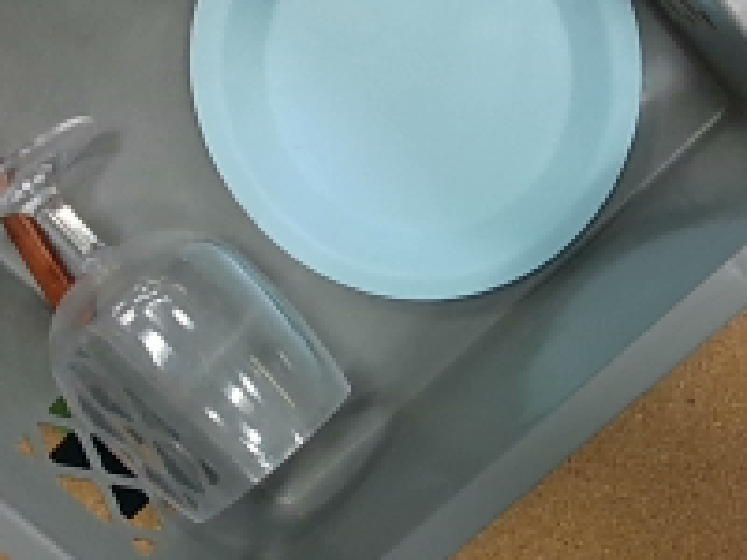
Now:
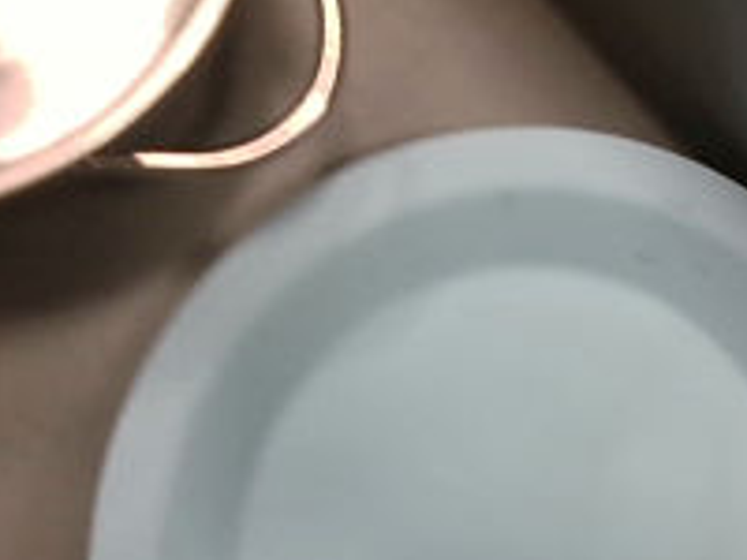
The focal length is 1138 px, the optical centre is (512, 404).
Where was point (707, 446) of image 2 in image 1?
[517, 22]
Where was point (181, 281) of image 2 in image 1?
out of view
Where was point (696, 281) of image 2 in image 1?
out of view
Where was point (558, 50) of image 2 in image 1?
out of view
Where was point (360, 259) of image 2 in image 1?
out of view
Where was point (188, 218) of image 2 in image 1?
out of view
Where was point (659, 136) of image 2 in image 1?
out of view
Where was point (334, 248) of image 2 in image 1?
out of view
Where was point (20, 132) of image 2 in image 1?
out of view
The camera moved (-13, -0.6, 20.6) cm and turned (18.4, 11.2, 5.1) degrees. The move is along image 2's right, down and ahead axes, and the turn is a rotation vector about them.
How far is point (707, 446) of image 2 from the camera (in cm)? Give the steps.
Same point in image 1: (517, 22)
Lens distortion: small
With the camera's turn undone = (517, 22) rotated by (-18.4, -11.2, -5.1) degrees = (279, 409)
Parallax in x = 279 - 707 = -428 px
Pixels from centre = 279 - 512 = -233 px
Depth = (focal length · move right - pixels from centre · move ahead) / parallax = (1138 · (-13) - (-233) · 20.6) / (-428) = (-14794 - (-4799.8)) / (-428) = -9994.2 / (-428) = 23.4 cm
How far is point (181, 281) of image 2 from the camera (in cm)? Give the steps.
Same point in image 1: out of view, so can't triangulate
Depth ≈ 21.2 cm
